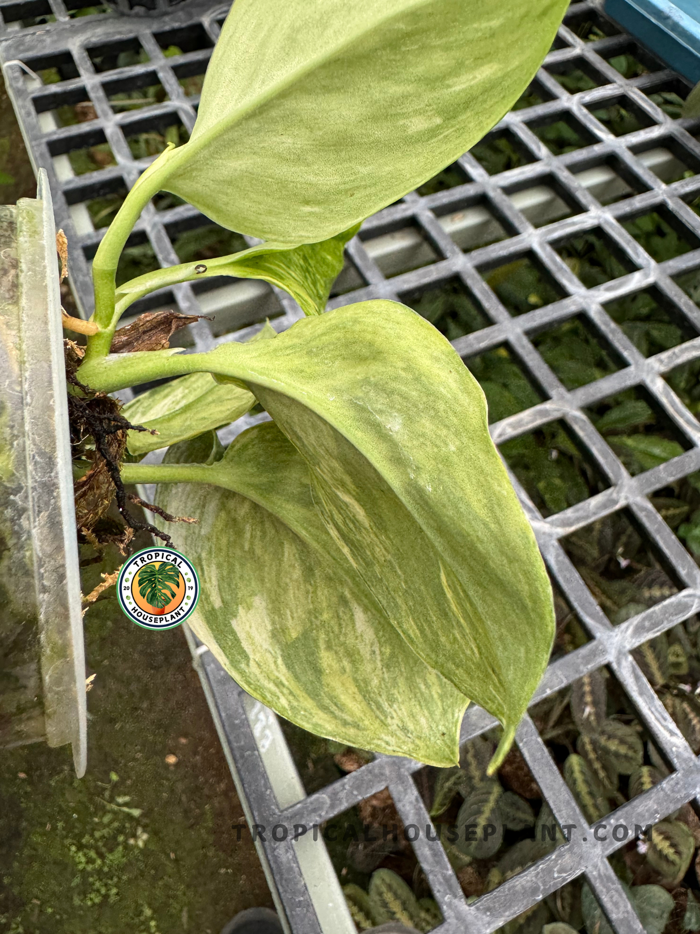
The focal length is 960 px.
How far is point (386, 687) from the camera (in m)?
0.236
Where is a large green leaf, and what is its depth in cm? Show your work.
Pixel: (405, 495)
Edges: (304, 319), (528, 701)
Apparent size = sqrt((528 - 304)^2 + (701 - 319)^2) = 443 px
Real size: about 8.7 cm
Distance from the camera = focal length * real size / apparent size = 960 * 8.7 / 443 = 18.9 cm
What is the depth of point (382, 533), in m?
0.198
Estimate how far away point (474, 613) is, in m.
0.184
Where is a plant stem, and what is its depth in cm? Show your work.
Pixel: (115, 251)
Edges: (87, 359), (165, 150)
Apparent size = sqrt((165 - 87)^2 + (359 - 150)^2) = 223 px
Real size: about 5.3 cm
Distance from the camera = focal length * real size / apparent size = 960 * 5.3 / 223 = 22.8 cm
